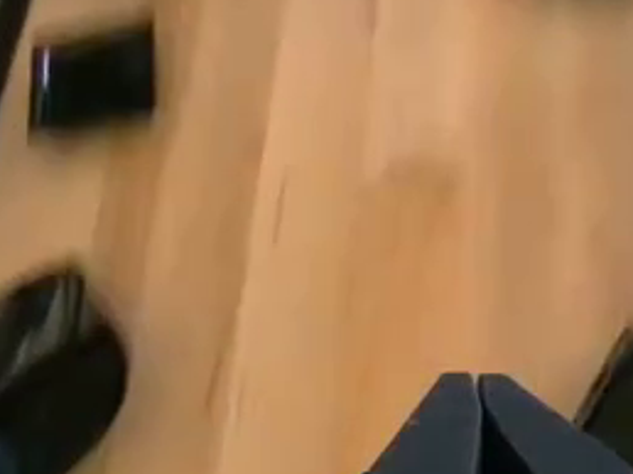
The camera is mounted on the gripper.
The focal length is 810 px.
Could you tell me whether the small square plate located at column 94, row 72 would fit into a gap 1 inch wide?
(A) No
(B) Yes
Answer: (A) No
camera to the small square plate located at column 94, row 72 distance pls
(A) 3.3 inches
(B) 7.1 inches
(C) 15.1 inches
Answer: (C) 15.1 inches
